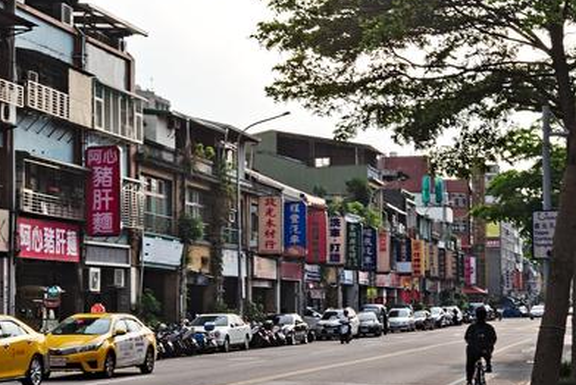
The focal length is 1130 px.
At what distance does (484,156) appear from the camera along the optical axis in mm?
24361

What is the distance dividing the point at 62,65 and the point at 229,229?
21.1 meters

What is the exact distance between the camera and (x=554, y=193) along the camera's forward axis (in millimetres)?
42481

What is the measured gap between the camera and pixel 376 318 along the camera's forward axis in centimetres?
6736

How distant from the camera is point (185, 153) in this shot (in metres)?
57.1

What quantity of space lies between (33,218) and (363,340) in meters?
23.9

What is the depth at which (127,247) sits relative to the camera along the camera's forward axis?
5029 centimetres

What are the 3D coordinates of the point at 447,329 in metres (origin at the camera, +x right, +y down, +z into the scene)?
(10.96, 9.49, 79.23)

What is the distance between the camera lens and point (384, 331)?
7053 centimetres

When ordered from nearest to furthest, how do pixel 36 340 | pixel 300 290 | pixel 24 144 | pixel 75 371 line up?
pixel 36 340 < pixel 75 371 < pixel 24 144 < pixel 300 290

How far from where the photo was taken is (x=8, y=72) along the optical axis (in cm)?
4101

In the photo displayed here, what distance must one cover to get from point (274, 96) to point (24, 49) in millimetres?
22951

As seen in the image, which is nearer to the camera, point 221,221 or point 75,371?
point 75,371

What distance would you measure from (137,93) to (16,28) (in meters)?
13.6

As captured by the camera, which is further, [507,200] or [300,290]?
[300,290]

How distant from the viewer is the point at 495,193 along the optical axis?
43685 mm

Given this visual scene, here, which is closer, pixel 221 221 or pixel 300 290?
pixel 221 221

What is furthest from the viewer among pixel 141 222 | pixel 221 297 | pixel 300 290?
pixel 300 290

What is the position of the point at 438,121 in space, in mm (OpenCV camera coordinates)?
(2808, -1333, 21559)

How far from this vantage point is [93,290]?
46.6m

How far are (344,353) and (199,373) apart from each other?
14300 millimetres

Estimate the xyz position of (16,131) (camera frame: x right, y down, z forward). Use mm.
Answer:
(-9905, -2235, 40939)

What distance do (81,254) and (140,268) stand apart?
5.75m
